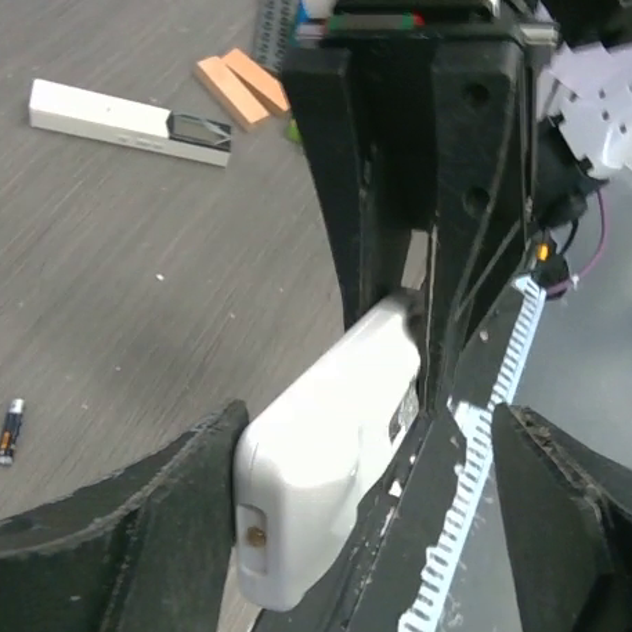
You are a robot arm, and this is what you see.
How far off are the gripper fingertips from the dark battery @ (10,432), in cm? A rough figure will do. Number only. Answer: 33
